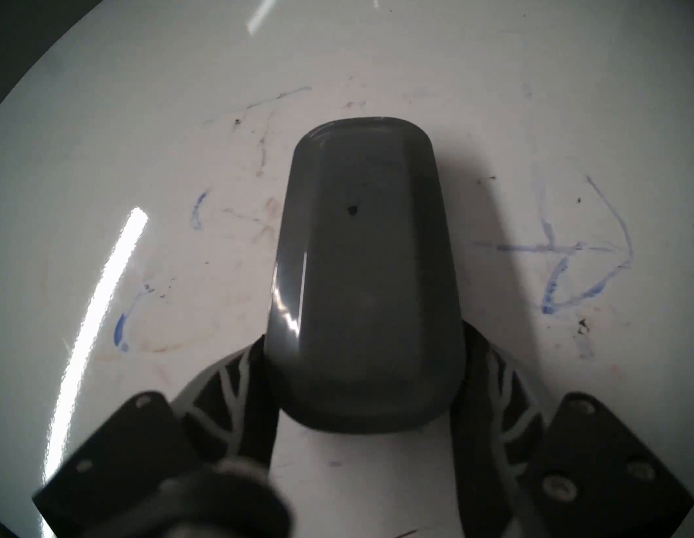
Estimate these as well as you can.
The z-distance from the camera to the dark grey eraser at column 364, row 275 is 9.5cm.
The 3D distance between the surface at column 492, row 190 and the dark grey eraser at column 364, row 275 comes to 8.4cm.
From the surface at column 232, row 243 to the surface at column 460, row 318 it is 10.6cm.
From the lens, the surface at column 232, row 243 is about 14.8cm away.
